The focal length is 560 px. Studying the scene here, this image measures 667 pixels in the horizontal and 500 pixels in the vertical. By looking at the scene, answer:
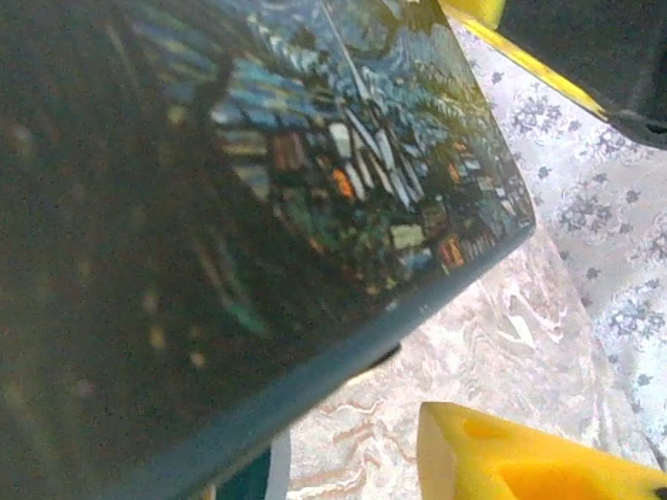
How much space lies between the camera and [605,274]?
589 mm

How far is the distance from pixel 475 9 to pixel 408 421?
135 mm

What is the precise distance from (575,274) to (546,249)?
0.376 feet

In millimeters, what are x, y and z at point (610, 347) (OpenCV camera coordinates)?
(287, 100, 595)

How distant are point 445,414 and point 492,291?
0.258m

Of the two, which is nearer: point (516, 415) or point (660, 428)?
point (516, 415)

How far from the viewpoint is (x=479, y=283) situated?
31.8cm

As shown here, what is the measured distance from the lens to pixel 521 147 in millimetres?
612

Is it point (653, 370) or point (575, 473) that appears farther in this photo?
point (653, 370)

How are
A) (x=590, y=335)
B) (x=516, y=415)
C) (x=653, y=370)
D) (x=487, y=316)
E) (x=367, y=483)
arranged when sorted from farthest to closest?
(x=653, y=370)
(x=590, y=335)
(x=487, y=316)
(x=516, y=415)
(x=367, y=483)

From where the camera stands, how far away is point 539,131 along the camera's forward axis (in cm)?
60.1

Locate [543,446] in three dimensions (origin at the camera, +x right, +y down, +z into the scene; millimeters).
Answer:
(27, 26, 75)

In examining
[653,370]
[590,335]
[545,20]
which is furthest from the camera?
[653,370]

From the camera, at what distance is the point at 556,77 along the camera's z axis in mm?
122

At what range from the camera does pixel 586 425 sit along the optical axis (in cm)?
38.7

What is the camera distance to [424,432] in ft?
0.293

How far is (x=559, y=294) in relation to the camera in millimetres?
475

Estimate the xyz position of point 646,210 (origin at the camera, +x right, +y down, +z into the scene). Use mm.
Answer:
(310, -39, 564)

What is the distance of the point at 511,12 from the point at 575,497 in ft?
0.304

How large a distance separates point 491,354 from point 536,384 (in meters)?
0.062

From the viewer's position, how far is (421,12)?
4.19 inches

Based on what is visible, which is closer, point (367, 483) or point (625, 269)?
point (367, 483)

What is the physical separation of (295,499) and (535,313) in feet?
0.964
